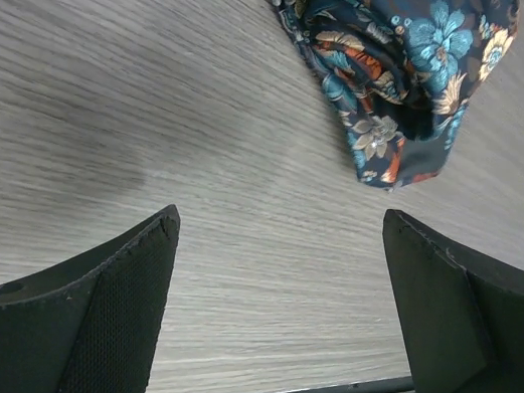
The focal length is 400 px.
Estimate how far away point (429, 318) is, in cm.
10.8
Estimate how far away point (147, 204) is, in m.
0.17
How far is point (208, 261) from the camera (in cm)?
19.4
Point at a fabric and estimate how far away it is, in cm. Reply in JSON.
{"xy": [400, 15], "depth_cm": 12.9}
